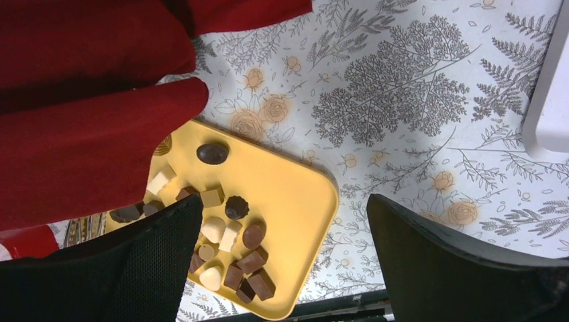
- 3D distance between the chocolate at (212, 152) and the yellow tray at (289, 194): 9.9 centimeters
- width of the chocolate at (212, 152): 2.4 centimeters
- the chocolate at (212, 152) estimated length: 3.6 centimeters
